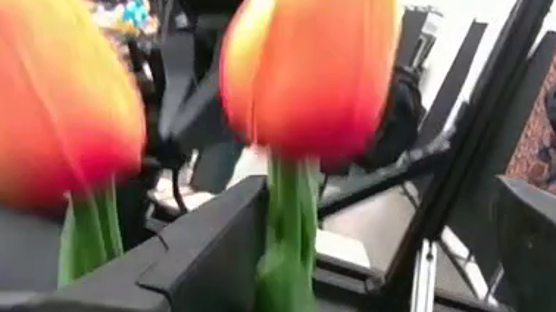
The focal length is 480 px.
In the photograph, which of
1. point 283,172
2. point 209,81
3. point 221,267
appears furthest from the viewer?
point 209,81

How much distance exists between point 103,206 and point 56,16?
0.041 metres

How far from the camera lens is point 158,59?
290 mm

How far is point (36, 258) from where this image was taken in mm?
497

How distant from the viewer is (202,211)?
0.287 feet

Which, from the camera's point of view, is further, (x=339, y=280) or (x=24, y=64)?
(x=339, y=280)

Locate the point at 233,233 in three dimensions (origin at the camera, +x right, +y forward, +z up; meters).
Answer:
(-0.007, 0.082, -0.013)

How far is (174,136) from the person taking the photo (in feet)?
0.725

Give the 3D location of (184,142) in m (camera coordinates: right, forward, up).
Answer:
(-0.041, 0.223, 0.007)

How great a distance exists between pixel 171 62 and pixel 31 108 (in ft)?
0.617

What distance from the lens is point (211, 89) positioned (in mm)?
242

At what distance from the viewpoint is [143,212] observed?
599mm

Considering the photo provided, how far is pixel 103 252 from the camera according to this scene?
0.113 meters

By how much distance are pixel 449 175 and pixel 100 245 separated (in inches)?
21.06

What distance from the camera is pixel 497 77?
21.42 inches

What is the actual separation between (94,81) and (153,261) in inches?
1.66

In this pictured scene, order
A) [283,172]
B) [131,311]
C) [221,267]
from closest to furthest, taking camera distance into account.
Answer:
1. [131,311]
2. [221,267]
3. [283,172]

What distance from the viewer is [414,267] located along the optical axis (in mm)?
612

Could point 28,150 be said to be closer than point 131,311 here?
No

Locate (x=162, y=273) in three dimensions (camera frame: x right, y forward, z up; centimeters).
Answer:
(-1.5, 6.7, -1.5)

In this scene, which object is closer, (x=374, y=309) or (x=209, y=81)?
(x=209, y=81)

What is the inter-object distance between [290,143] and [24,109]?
0.157 ft
